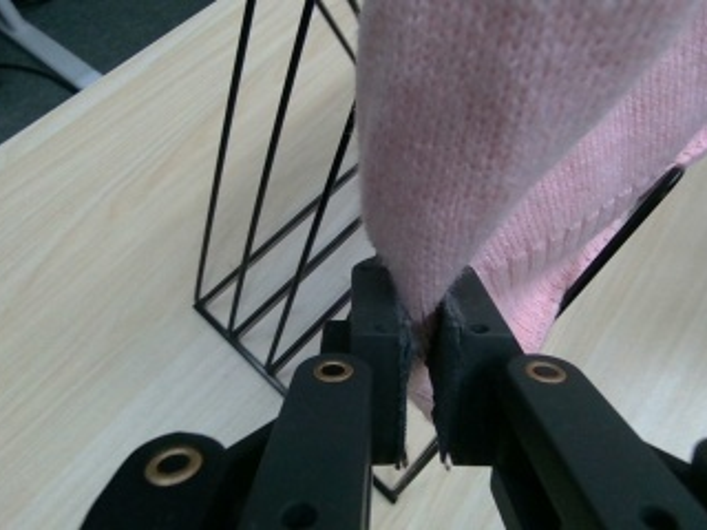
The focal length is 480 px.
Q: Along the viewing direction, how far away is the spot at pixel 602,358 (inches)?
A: Close to 11.2 in.
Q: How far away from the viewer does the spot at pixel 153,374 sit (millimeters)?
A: Looks like 284 mm.
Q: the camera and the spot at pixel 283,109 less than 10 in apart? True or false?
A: True.
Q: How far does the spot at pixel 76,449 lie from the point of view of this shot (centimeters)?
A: The spot at pixel 76,449 sits about 26.7 cm away.
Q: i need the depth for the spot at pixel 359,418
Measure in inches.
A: The depth is 2.5 in.
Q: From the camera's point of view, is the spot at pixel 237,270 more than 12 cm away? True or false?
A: True.
